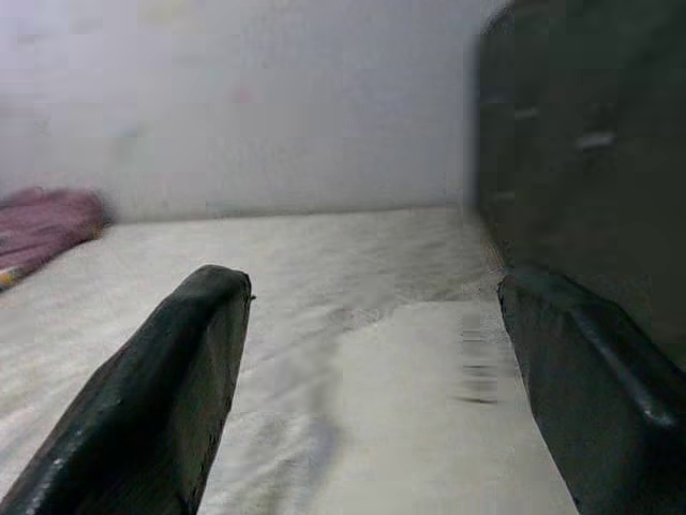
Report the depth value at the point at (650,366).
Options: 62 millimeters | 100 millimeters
62 millimeters
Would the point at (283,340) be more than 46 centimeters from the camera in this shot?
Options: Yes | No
Yes
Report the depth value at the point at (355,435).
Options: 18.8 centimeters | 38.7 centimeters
38.7 centimeters
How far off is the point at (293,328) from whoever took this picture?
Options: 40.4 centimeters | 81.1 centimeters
81.1 centimeters
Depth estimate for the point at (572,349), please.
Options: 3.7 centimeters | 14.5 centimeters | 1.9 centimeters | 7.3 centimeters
7.3 centimeters
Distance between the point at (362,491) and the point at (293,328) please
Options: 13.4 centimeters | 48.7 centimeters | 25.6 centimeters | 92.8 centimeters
48.7 centimeters
